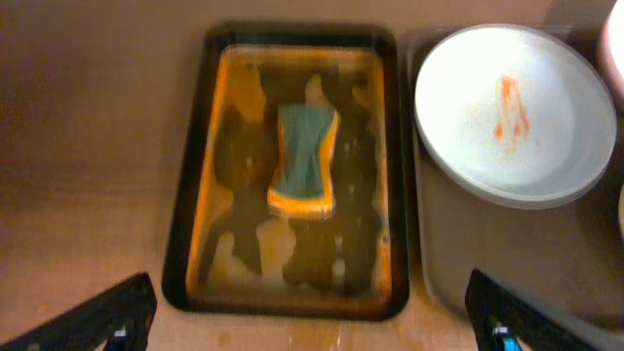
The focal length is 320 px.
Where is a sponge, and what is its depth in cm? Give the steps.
Location: (299, 196)
Edge pixels: (300, 218), (305, 105)
Size in the image = sqrt((305 - 300)^2 + (218 - 105)^2) = 113 px
Actual size: about 10.6 cm
Depth = focal length * actual size / size in the image = 320 * 10.6 / 113 = 30.0 cm
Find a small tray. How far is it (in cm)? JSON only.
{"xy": [256, 262], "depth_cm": 27.8}
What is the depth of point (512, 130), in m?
0.314
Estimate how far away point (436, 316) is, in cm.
26.4
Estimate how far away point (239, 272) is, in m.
0.276
